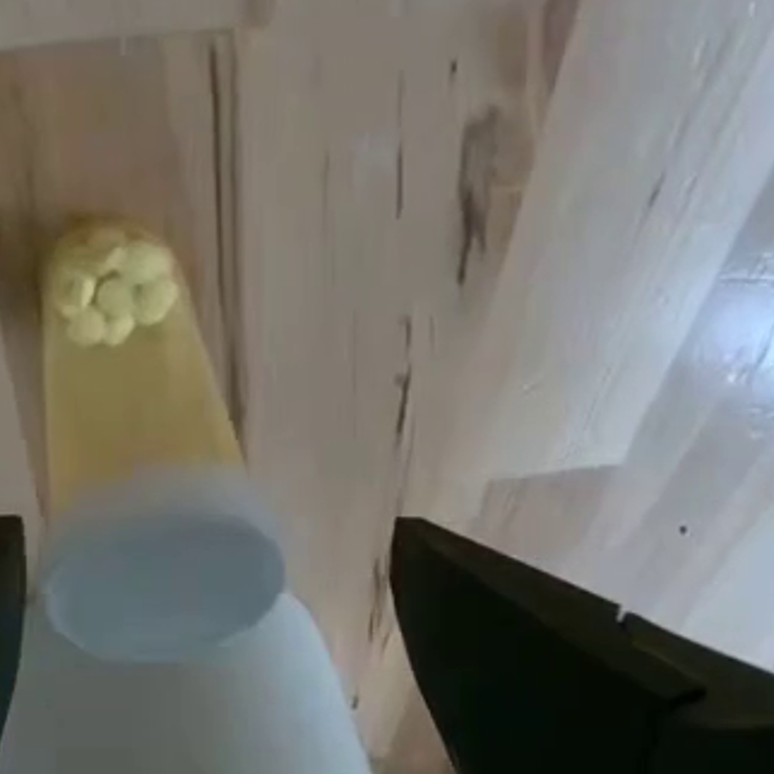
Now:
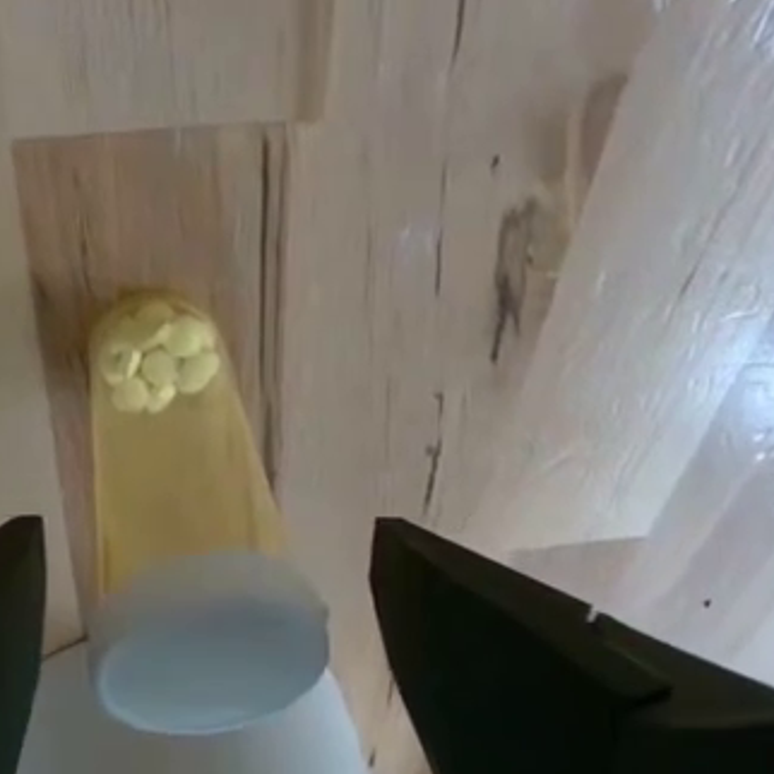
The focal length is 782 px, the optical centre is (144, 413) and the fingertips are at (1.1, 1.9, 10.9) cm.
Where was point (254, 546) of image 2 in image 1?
[203, 466]
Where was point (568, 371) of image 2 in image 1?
[536, 292]
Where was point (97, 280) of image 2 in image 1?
[44, 206]
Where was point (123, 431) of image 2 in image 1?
[75, 363]
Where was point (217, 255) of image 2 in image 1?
[170, 176]
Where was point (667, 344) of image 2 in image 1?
[635, 261]
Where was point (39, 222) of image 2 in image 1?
out of view
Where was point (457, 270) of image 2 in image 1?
[419, 186]
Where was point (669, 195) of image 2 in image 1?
[634, 100]
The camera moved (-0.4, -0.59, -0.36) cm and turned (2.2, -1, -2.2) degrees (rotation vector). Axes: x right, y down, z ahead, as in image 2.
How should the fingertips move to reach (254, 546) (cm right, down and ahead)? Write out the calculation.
In image 1: (203, 466)
Lens distortion: small
With the camera's turn undone = (203, 466) rotated by (-2.2, 1, 2.2) degrees = (214, 499)
Shift in y = 499 − 546 = -47 px
Pixels from centre = 499 − 413 = 86 px
Depth = (focal length × move down − pixels from centre × move ahead) ÷ shift = (782 × (-0.59) − 86 × (-0.36)) ÷ (-47) = (-461.38 − (-30.96)) ÷ (-47) = -430.42 ÷ (-47) = 9.2 cm
Right of the camera = (x − centre x) × depth ÷ focal length = (254 − 144) × 9.2 ÷ 782 = 1.3 cm
Down from the camera = (y − centre y) × depth ÷ focal length = (546 − 413) × 9.2 ÷ 782 = 1.6 cm
Offset = (right, down, depth) − fingertips = (1.3, 1.6, 9.2) − (1.1, 1.9, 10.9) = (0.2, -0.3, -1.7) cm
Would closing now pinch that exact spot? yes
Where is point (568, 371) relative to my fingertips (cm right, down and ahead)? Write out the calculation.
In image 1: (536, 292)
Lens distortion: small
With the camera's turn undone = (536, 292) rotated by (-2.2, 1, 2.2) degrees = (555, 337)
Shift in y = 337 − 371 = -34 px
Pixels from centre = 337 − 413 = -76 px
Depth = (focal length × move down − pixels from centre × move ahead) ÷ shift = (782 × (-0.59) − (-76) × (-0.36)) ÷ (-34) = (-461.38 − 27.36) ÷ (-34) = -488.74 ÷ (-34) = 14.4 cm
Right of the camera = (x − centre x) × depth ÷ focal length = (568 − 144) × 14.4 ÷ 782 = 7.8 cm
Down from the camera = (y − centre y) × depth ÷ focal length = (371 − 413) × 14.4 ÷ 782 = -0.8 cm
Offset = (right, down, depth) − fingertips = (7.8, -0.8, 14.4) − (1.1, 1.9, 10.9) = (6.7, -2.7, 3.5) cm
Would closing now pinch that exact spot? no
